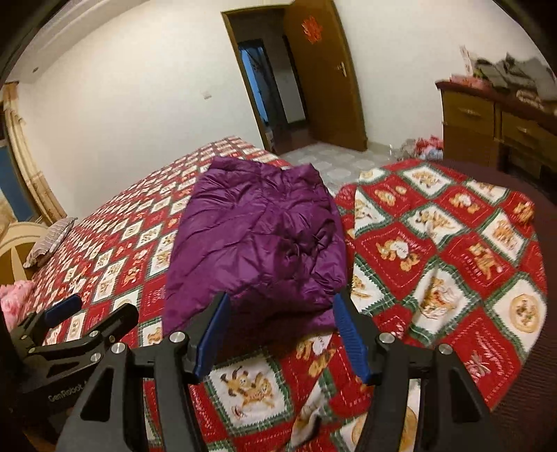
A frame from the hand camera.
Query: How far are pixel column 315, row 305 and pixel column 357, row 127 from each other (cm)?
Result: 229.8 centimeters
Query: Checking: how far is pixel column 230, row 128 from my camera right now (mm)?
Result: 2068 millimeters
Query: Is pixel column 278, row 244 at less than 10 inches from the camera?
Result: yes
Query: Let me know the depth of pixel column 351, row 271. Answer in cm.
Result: 23.0 centimeters
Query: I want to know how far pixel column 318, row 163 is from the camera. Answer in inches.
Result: 84.2 inches
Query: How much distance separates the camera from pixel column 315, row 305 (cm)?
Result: 18.3 centimeters
